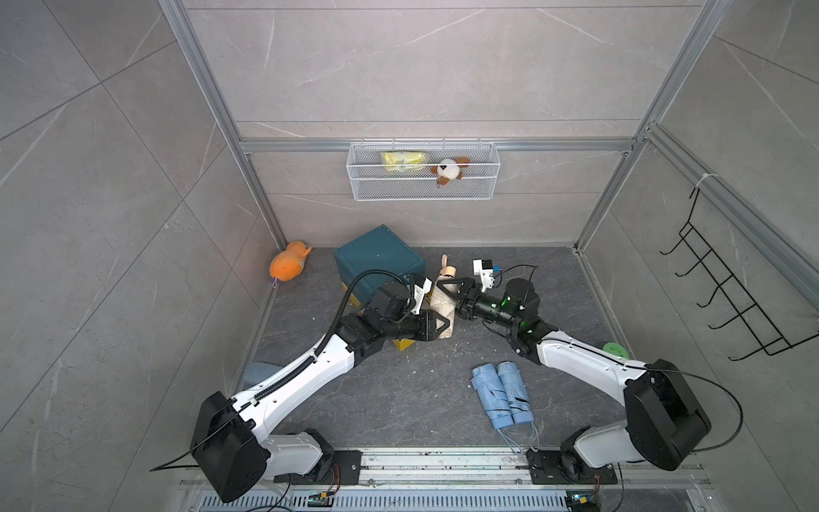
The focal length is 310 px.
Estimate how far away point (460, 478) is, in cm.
74.0
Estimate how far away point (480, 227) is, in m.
1.214
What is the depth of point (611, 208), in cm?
110.1
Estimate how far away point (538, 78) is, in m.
0.811
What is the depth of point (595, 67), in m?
0.798
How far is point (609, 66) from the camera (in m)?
0.799
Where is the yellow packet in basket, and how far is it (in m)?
(402, 162), 0.853 m
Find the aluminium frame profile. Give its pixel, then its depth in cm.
(718, 188), 67.9 cm
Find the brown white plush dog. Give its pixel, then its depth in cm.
(446, 170), 86.8 cm
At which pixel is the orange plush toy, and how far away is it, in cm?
(286, 266), 107.6 cm
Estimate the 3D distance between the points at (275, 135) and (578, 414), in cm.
116.6
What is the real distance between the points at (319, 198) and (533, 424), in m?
0.967
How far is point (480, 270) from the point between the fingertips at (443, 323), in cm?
15.6
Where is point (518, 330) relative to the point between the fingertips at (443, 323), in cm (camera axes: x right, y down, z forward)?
15.0, -0.1, -9.6
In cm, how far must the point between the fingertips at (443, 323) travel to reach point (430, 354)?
23.2
